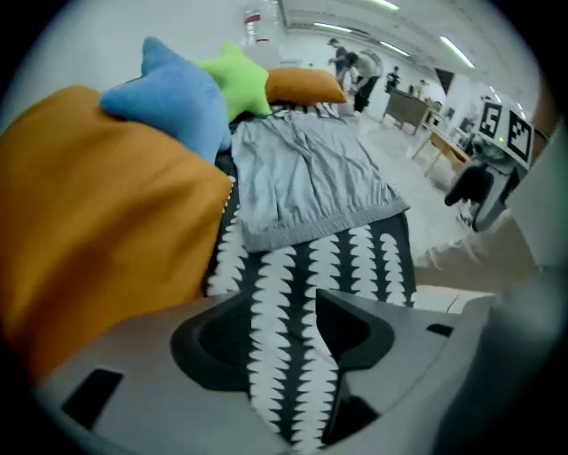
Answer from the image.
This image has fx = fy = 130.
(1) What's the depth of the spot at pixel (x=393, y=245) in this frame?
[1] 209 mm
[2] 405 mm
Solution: [1] 209 mm
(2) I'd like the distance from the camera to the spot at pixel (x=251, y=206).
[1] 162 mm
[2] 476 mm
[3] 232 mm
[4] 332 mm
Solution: [3] 232 mm
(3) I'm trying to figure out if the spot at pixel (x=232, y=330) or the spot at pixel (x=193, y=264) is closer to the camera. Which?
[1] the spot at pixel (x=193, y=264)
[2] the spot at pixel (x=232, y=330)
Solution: [2] the spot at pixel (x=232, y=330)
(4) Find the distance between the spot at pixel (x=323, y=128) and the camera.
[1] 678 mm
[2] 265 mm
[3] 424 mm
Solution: [3] 424 mm
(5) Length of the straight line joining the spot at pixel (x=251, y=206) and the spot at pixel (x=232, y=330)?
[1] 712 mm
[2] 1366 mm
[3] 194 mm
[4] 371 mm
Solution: [3] 194 mm
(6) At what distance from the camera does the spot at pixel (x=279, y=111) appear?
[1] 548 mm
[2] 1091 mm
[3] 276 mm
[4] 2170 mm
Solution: [1] 548 mm
